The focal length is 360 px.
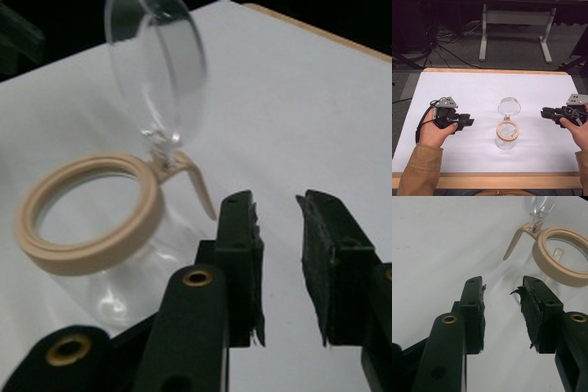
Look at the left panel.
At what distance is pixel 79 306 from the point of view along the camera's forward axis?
0.883 feet

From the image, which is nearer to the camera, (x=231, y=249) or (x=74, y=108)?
(x=231, y=249)

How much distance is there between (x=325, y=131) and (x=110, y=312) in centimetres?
25.6

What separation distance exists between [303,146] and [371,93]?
121mm

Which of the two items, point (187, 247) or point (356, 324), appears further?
point (187, 247)

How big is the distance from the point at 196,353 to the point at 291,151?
12.02 inches

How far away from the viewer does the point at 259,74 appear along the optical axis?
438 mm

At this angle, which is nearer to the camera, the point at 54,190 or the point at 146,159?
the point at 54,190

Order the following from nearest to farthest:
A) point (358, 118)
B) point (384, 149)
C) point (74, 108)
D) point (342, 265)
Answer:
point (342, 265)
point (384, 149)
point (358, 118)
point (74, 108)

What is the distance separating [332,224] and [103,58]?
52.0 centimetres

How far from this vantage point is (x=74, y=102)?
0.460 metres

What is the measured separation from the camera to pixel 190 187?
32.8 cm

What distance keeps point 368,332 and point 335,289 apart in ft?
0.036

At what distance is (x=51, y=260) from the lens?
0.601 ft

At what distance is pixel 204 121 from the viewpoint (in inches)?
15.39

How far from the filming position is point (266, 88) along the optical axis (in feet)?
1.357

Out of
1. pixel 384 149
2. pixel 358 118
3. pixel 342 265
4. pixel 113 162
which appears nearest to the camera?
pixel 342 265

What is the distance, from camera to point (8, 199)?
360 millimetres

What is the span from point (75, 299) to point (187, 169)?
0.131 metres

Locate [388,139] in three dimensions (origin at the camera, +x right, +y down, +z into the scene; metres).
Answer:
(0.187, -0.055, 0.324)

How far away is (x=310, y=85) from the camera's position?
405 mm

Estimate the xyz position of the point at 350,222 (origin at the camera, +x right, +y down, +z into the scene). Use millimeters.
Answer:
(36, 6, 79)

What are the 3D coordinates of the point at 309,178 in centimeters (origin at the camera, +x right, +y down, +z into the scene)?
(10.2, -1.5, 30.9)
